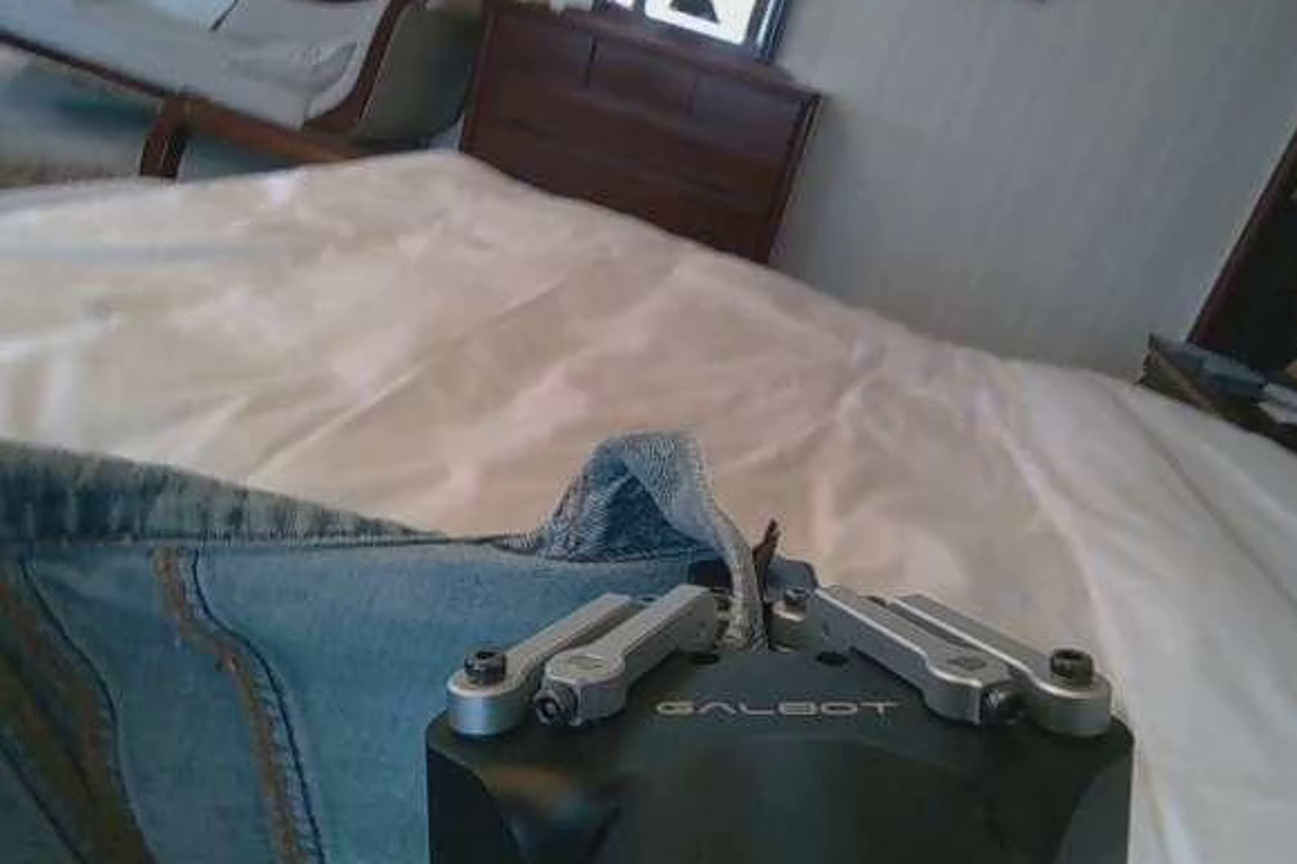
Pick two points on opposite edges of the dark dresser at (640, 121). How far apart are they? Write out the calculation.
True span: about 112.1 cm
Opposite edges: (477, 67), (794, 173)
Span in pixels = sqrt((794 - 477)^2 + (173 - 67)^2) = 334 px
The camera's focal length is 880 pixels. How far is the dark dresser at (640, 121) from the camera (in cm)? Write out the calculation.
Depth = focal length * true span / span in pixels = 880 * 112.1 / 334 = 295.4 cm
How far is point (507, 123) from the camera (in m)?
2.954
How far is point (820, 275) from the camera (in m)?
3.384
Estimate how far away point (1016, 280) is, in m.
3.275
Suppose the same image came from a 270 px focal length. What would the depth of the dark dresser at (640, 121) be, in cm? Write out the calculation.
Depth = focal length * true span / span in pixels = 270 * 112.1 / 334 = 90.6 cm
